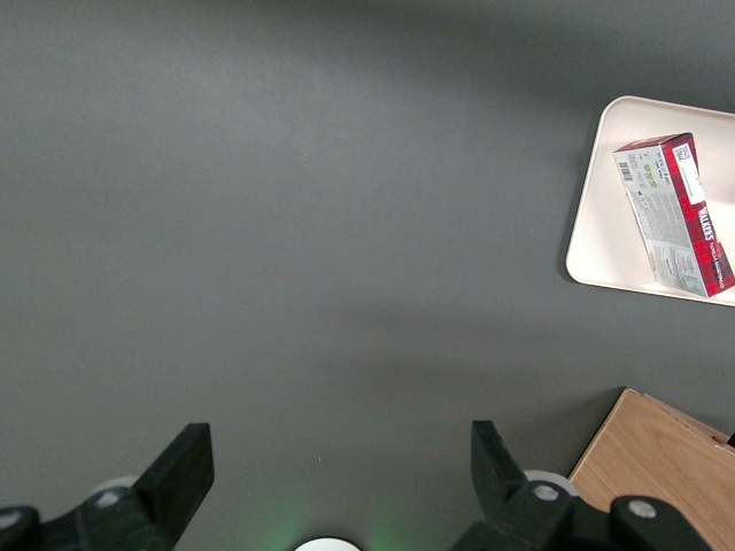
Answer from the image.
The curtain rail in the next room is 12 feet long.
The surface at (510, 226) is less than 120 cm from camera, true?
Yes.
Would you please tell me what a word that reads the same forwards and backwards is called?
It is called a palindrome.
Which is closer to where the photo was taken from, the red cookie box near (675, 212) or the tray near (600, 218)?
The red cookie box.
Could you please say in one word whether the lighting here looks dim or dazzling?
Dim
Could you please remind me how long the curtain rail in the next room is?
It is 12 feet long.
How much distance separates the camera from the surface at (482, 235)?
64.8 cm.
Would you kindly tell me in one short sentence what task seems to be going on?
An open, empty gripper is over a surface, perhaps about to pick something up, but the exact task isn't clear.
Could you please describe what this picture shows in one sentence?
A grey surface holds a pale tray with a red and white printed box on it, near a wooden object, with black gripper fingers along the bottom edge.
